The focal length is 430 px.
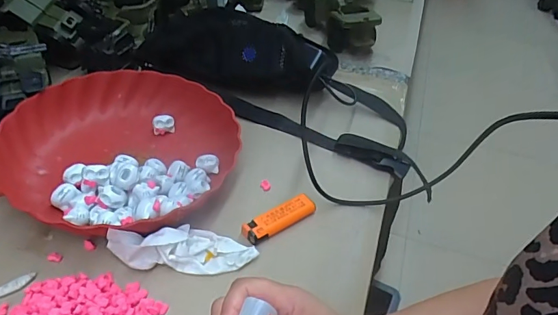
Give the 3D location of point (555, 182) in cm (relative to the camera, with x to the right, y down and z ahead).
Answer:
(84.2, 7.6, 131.4)

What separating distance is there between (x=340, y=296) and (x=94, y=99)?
37.7 centimetres

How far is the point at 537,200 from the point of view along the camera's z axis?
52.03 inches

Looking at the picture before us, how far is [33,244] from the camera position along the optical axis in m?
0.41

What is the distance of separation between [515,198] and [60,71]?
4.229 feet

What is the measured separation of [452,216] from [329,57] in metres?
0.96

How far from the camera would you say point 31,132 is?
0.48 m

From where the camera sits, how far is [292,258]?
409 millimetres

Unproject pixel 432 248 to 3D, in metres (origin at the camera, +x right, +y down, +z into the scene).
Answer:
(0.492, 0.292, 1.381)

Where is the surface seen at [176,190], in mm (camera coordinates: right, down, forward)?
(-108, 34, 448)

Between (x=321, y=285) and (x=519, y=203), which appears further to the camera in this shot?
(x=519, y=203)

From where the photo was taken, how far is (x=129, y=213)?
41.9 cm

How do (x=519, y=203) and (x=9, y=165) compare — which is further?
(x=519, y=203)

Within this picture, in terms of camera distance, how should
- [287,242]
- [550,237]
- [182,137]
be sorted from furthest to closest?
[182,137] → [287,242] → [550,237]

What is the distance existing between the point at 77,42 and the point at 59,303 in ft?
1.40

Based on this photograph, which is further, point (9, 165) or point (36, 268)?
point (9, 165)

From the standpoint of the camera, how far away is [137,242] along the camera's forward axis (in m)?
0.39

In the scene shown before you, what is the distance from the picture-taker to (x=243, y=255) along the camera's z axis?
39.7cm

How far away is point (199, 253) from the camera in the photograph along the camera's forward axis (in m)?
0.40

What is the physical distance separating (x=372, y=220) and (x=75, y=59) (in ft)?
1.65

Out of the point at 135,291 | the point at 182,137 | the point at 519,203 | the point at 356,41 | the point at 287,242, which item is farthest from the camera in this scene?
the point at 519,203

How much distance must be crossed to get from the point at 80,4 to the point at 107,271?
43.9 centimetres

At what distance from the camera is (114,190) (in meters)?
0.42
